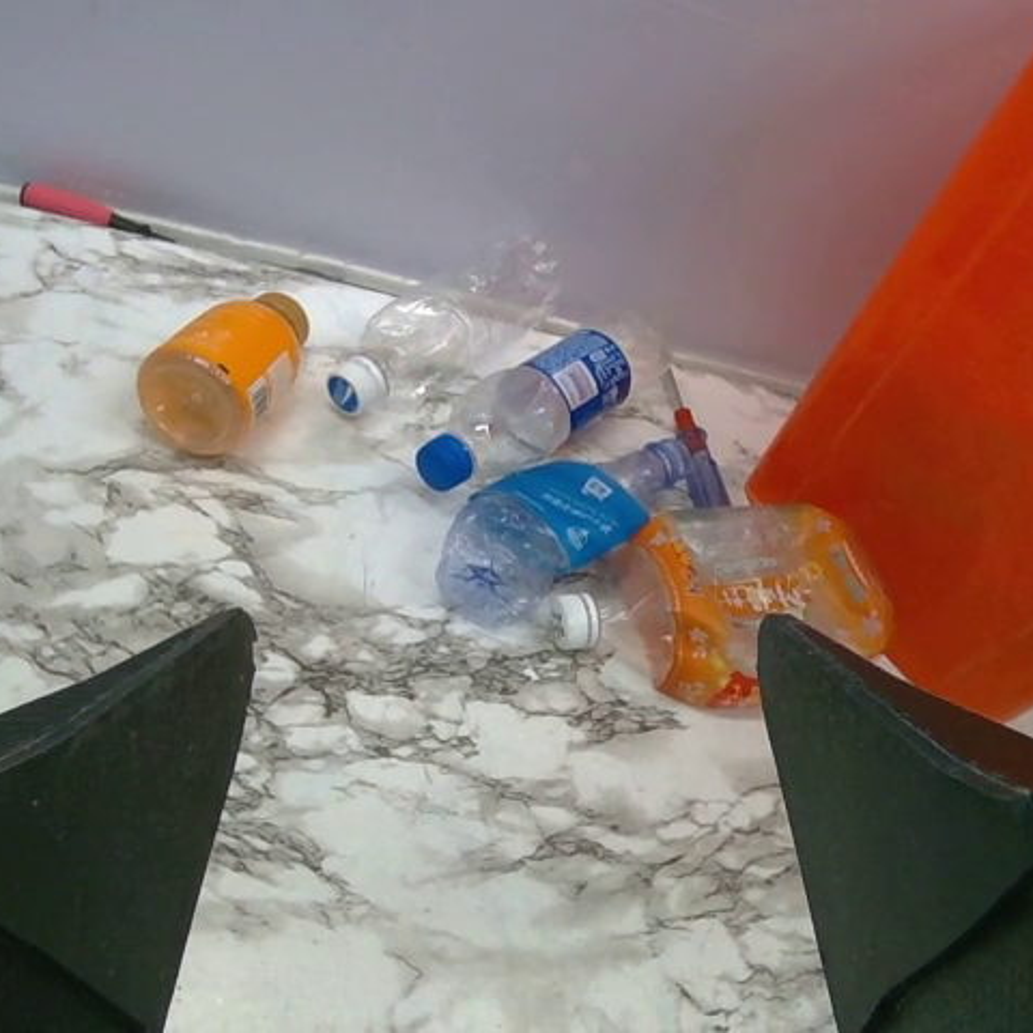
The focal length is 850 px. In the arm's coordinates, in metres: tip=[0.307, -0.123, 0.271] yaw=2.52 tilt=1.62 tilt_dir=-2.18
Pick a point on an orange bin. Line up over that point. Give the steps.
Orange bin: at (1012, 425)
Spot straight below the gripper: (302, 995)
Error right in the picture ≈ 0.299 m
Error up in the picture ≈ 0.255 m
Picture right, in the arm's axes = (cos(yaw), sin(yaw)) = (cos(2.52), sin(2.52)) = (-0.813, 0.582)
Picture up, in the arm's axes = (-sin(yaw), cos(yaw)) = (-0.582, -0.813)
Move = error right × picture right + error up × picture up = 0.299 × (-0.813, 0.582) + 0.255 × (-0.582, -0.813) = (-0.391, -0.033) m
Target = tip + move = (0.307, -0.123) + (-0.391, -0.033) = (-0.084, -0.156) m
Distance to move = √((-0.391)² + (-0.033)²) = 0.392 m
Already lined up (within 0.02 m)? 0.392 ≥ 0.02, so no
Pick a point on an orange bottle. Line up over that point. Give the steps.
Orange bottle: at (227, 366)
Spot straight below the gripper: (302, 995)
Error right in the picture ≈ -0.099 m
Error up in the picture ≈ 0.267 m
Picture right, in the arm's axes = (cos(yaw), sin(yaw)) = (cos(2.52), sin(2.52)) = (-0.813, 0.582)
Picture up, in the arm's axes = (-sin(yaw), cos(yaw)) = (-0.582, -0.813)
Move = error right × picture right + error up × picture up = -0.099 × (-0.813, 0.582) + 0.267 × (-0.582, -0.813) = (-0.075, -0.275) m
Target = tip + move = (0.307, -0.123) + (-0.075, -0.275) = (0.232, -0.398) m
Distance to move = √((-0.075)² + (-0.275)²) = 0.285 m
Already lined up (within 0.02 m)? 0.285 ≥ 0.02, so no
